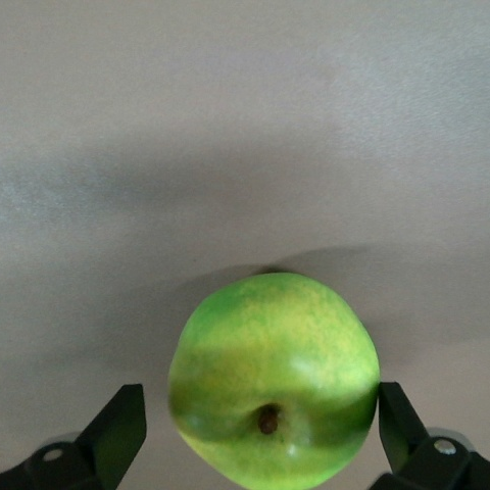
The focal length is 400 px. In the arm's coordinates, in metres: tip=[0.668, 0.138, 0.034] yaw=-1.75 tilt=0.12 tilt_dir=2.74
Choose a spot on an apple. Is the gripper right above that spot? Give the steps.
Apple: at (275, 372)
Where the gripper would land: (261, 390)
Offset right in the picture ≈ 0.008 m
Offset up in the picture ≈ 0.026 m
Picture right, in the arm's axes = (cos(yaw), sin(yaw)) = (cos(-1.75), sin(-1.75)) = (-0.178, -0.984)
Picture up, in the arm's axes = (-sin(yaw), cos(yaw)) = (0.984, -0.178)
Move = offset right × picture right + offset up × picture up = 0.008 × (-0.178, -0.984) + 0.026 × (0.984, -0.178) = (0.024, -0.013) m
Target = tip + move = (0.668, 0.138) + (0.024, -0.013) = (0.692, 0.125) m
Distance to move = √(0.024² + (-0.013)²) = 0.027 m
Lined up (within 0.02 m)? 0.027 ≥ 0.02, so no
